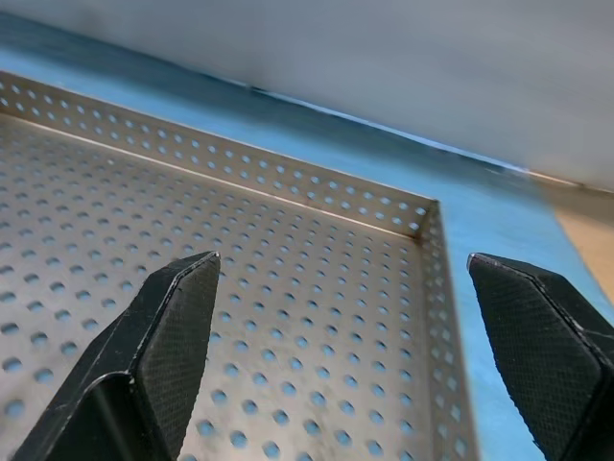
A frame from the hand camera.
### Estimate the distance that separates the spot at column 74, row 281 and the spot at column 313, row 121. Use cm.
35.7 centimeters

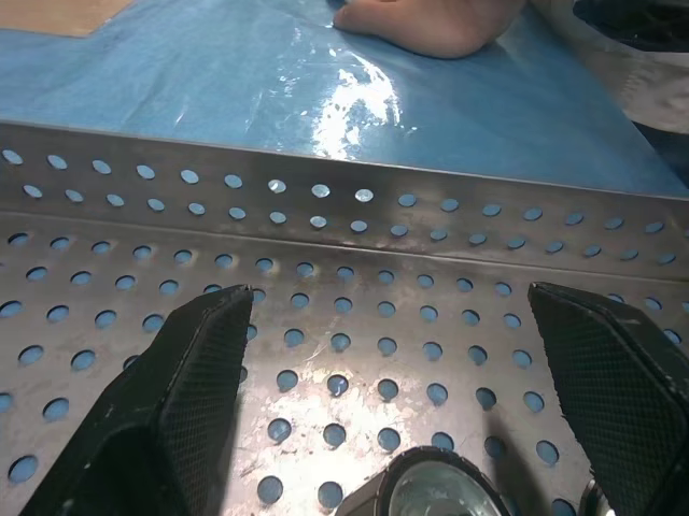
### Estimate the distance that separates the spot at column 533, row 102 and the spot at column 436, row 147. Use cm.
10.1 centimeters

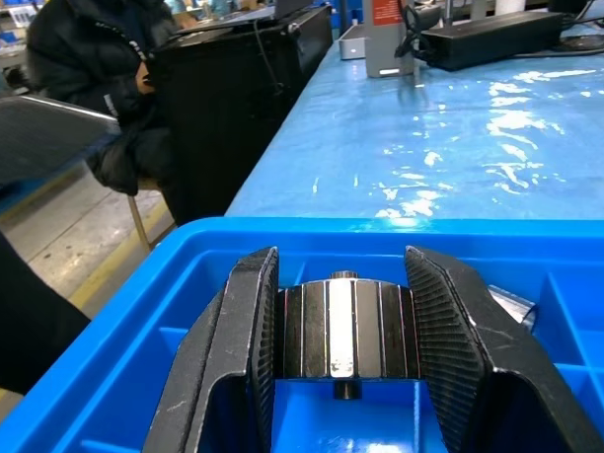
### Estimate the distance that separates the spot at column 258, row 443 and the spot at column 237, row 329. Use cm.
2.1 centimeters

